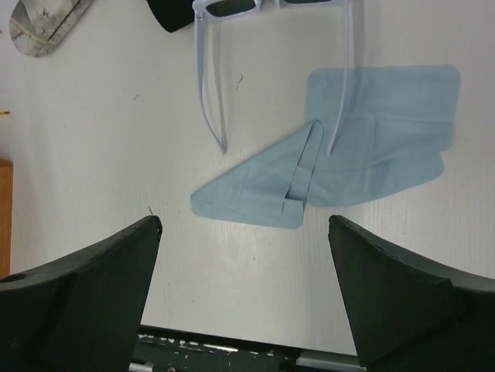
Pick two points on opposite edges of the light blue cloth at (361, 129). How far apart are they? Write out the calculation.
Physical size ~ 26.2 cm
Edge pixels: (207, 184), (457, 96)
Apparent size = sqrt((457 - 207)**2 + (184 - 96)**2) = 265 px
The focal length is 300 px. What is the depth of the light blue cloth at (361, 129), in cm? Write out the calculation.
Depth = focal length * physical size / apparent size = 300 * 26.2 / 265 = 29.7 cm
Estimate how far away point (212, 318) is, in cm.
38.1
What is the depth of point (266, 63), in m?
0.316
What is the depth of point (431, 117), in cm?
27.6
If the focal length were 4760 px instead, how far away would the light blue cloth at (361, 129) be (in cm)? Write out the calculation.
Depth = focal length * physical size / apparent size = 4760 * 26.2 / 265 = 470.6 cm
